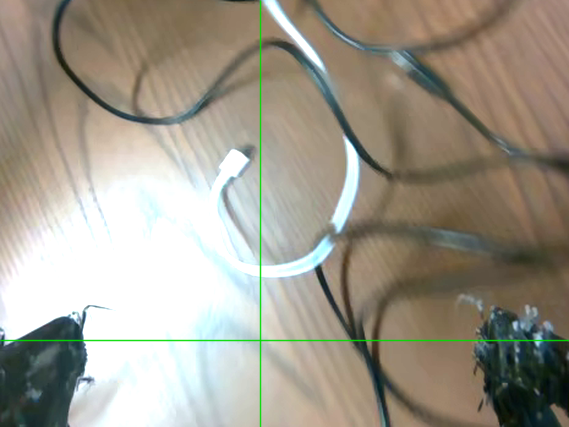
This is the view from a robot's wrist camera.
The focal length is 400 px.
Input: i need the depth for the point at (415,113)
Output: approx. 11.2 in
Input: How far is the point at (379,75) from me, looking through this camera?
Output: approx. 11.3 in
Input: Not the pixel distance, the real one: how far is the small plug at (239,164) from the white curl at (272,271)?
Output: approx. 3.2 in
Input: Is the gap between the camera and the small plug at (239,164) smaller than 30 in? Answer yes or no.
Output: yes
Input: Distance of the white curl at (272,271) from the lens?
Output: approx. 11.3 in
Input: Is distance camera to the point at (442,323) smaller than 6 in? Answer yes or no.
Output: no
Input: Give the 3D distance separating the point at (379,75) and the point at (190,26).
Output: approx. 5.9 in
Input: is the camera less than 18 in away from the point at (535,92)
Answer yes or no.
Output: yes
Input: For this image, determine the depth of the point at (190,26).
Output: approx. 12.0 in
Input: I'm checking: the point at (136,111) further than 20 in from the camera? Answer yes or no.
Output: no
